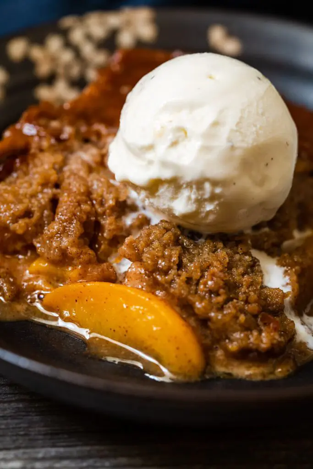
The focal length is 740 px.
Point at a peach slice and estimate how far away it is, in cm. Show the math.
Location: (131, 323)
Edge pixels: (55, 289), (203, 356)
Apparent size = √((203 − 55)² + (356 − 289)²) = 162 px
Physical size ≈ 4.7 cm
Distance = focal length × physical size ÷ apparent size = 740 × 4.7 ÷ 162 = 21.5 cm
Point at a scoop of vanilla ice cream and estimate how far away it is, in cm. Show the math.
Location: (207, 143)
Edge pixels: (126, 98), (288, 191)
Apparent size = √((288 − 126)² + (191 − 98)²) = 187 px
Physical size ≈ 5.7 cm
Distance = focal length × physical size ÷ apparent size = 740 × 5.7 ÷ 187 = 22.6 cm
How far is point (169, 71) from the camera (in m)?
0.233
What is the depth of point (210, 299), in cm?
21.5
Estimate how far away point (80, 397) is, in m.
0.193
